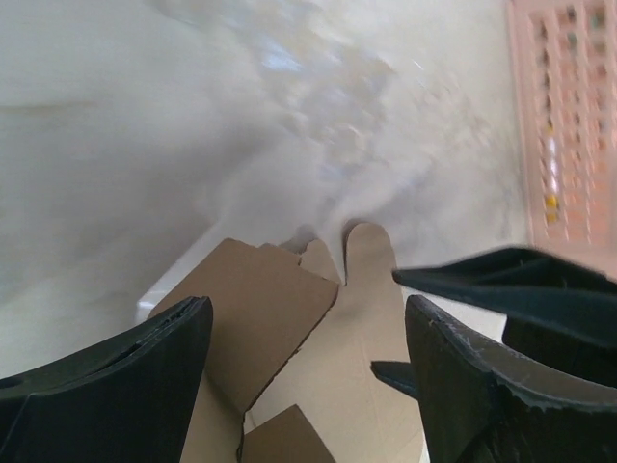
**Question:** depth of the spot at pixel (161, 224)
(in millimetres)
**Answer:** About 192 millimetres from the camera.

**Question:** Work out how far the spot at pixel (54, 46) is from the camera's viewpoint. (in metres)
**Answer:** It's 0.157 metres away.

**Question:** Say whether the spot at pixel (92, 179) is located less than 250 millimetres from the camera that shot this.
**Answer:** yes

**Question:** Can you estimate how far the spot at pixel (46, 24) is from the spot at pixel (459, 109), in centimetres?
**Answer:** The distance is about 27.8 centimetres.

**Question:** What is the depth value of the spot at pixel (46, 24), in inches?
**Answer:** Depth: 6.1 inches.

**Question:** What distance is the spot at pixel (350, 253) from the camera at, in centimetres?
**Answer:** Approximately 27.2 centimetres.

